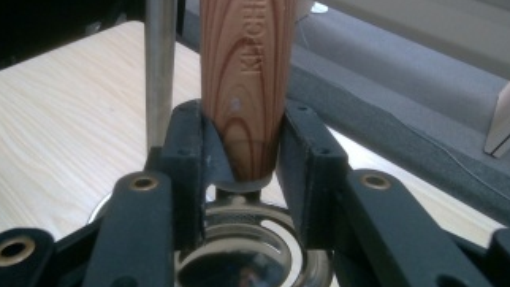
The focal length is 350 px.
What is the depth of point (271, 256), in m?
0.088
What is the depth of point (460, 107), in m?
1.736
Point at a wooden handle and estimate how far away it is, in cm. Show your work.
Position in the image: (252, 34)
Edges: (201, 48), (290, 48)
Size in the image = 290 − 201 = 89 px
True size ≈ 2.3 cm
Depth = focal length × true size / size in the image = 350 × 2.3 / 89 = 9.0 cm
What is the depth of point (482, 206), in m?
1.301
